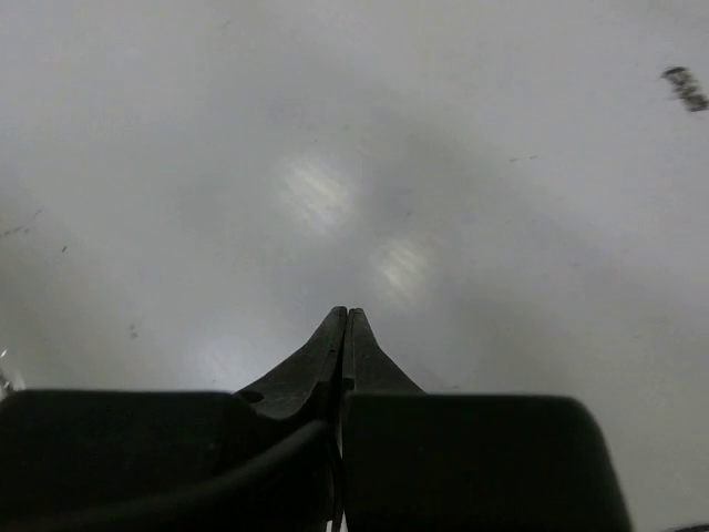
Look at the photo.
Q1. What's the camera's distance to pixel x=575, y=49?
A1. roughly 23.8 cm

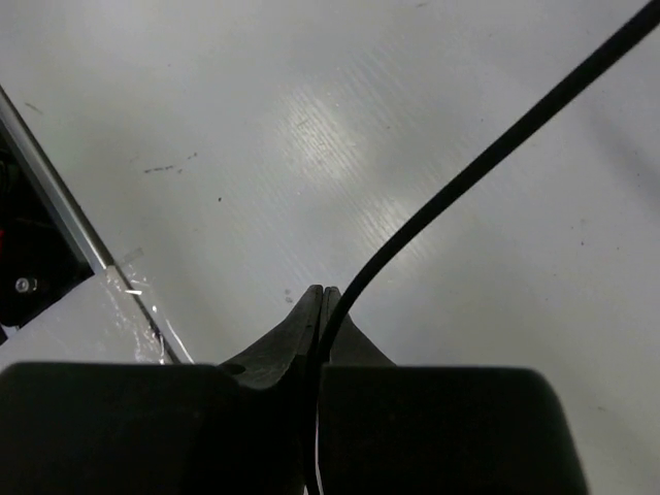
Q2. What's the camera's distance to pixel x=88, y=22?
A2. roughly 30.5 cm

